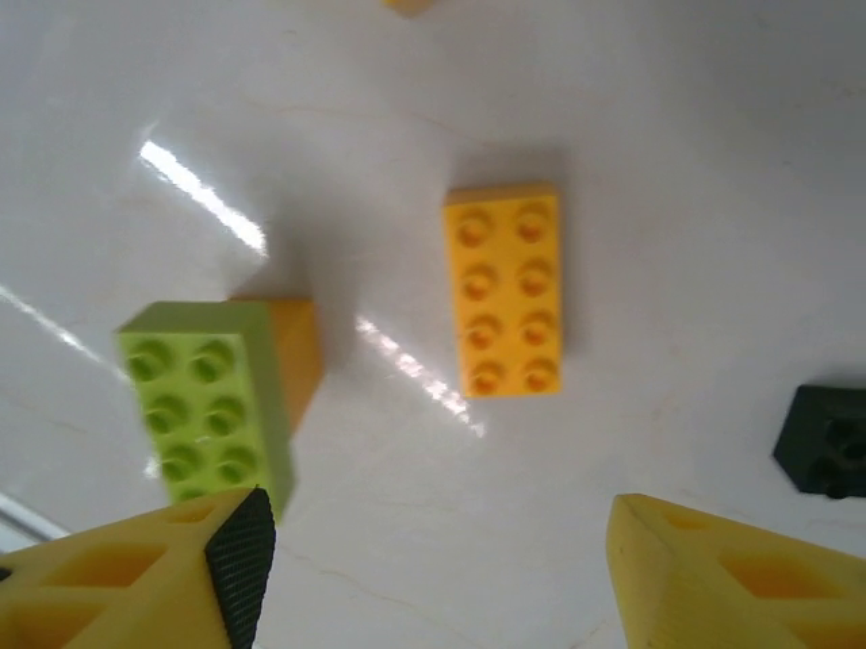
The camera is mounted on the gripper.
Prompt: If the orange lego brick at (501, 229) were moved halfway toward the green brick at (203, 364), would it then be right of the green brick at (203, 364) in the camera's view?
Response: yes

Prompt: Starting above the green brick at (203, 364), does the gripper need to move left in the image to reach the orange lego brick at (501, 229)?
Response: no

